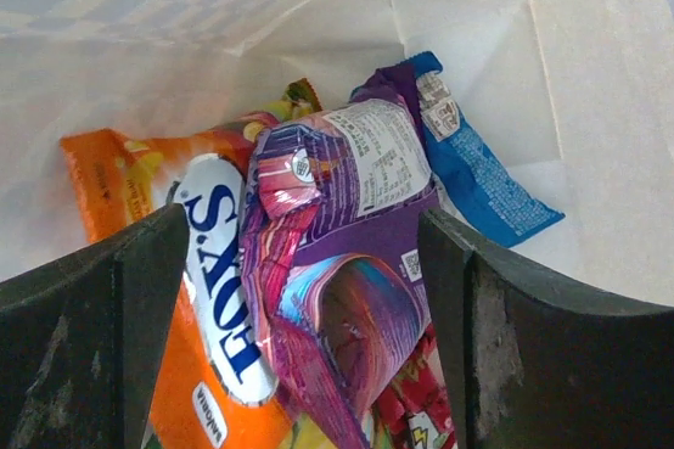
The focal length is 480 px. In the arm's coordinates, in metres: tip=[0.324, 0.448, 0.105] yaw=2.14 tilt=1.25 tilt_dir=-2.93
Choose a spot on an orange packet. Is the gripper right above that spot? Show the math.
Orange packet: pixel (123, 191)
Going straight down, the gripper lands at: (254, 216)
Offset right in the image ≈ -0.044 m
Offset up in the image ≈ 0.005 m
Image right, in the arm's axes = (cos(yaw), sin(yaw)) = (cos(2.14), sin(2.14)) = (-0.539, 0.842)
Image up, in the arm's axes = (-sin(yaw), cos(yaw)) = (-0.842, -0.539)
Move = offset right × image right + offset up × image up = -0.044 × (-0.539, 0.842) + 0.005 × (-0.842, -0.539) = (0.020, -0.040) m
Target = tip + move = (0.324, 0.448) + (0.020, -0.040) = (0.344, 0.408) m
Distance to move = √(0.020² + (-0.040)²) = 0.045 m
Lined up (within 0.02 m)? 0.045 ≥ 0.02, so no
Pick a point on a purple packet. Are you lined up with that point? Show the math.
Purple packet: pixel (336, 234)
Going straight down, the gripper lands at: (254, 216)
Offset right in the image ≈ 0.026 m
Offset up in the image ≈ -0.006 m
Image right, in the arm's axes = (cos(yaw), sin(yaw)) = (cos(2.14), sin(2.14)) = (-0.539, 0.842)
Image up, in the arm's axes = (-sin(yaw), cos(yaw)) = (-0.842, -0.539)
Move = offset right × image right + offset up × image up = 0.026 × (-0.539, 0.842) + (-0.006) × (-0.842, -0.539) = (-0.009, 0.025) m
Target = tip + move = (0.324, 0.448) + (-0.009, 0.025) = (0.315, 0.473) m
Distance to move = √((-0.009)² + 0.025²) = 0.027 m
Lined up (within 0.02 m)? 0.027 ≥ 0.02, so no
